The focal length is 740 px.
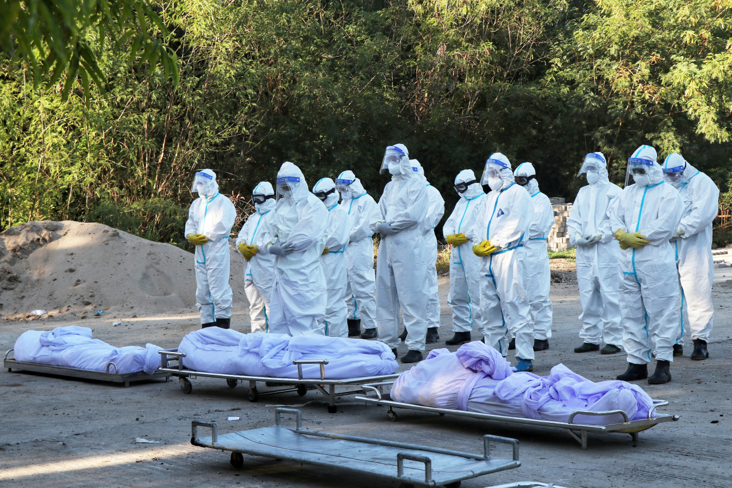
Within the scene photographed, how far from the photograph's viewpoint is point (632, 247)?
6.71 m

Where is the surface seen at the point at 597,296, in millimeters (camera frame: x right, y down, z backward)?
(2846, 642, -9039)

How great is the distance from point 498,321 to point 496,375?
7.24ft

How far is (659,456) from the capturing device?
4441 millimetres

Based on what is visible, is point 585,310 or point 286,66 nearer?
point 585,310

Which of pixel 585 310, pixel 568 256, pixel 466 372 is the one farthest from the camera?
pixel 568 256

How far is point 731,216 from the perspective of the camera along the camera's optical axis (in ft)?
84.4

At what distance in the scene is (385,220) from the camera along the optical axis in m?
8.36

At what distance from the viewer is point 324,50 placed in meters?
23.1

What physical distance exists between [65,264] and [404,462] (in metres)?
11.8

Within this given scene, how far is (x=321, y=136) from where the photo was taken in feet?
74.4

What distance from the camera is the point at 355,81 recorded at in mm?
22609

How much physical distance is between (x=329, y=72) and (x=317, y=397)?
704 inches

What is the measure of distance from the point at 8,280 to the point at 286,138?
10.3 metres

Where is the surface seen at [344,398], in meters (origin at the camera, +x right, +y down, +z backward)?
(-0.18, 1.32, -6.31)

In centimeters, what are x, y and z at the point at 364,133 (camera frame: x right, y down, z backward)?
(-5, -355, -2362)

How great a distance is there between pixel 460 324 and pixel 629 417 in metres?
5.07

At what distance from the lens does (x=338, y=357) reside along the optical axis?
618cm

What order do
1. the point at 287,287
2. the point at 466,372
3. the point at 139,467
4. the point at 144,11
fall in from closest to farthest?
the point at 144,11 < the point at 139,467 < the point at 466,372 < the point at 287,287

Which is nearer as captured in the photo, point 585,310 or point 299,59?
point 585,310

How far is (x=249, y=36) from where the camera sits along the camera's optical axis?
65.2ft

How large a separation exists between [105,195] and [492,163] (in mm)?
12812

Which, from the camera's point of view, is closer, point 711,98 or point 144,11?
point 144,11
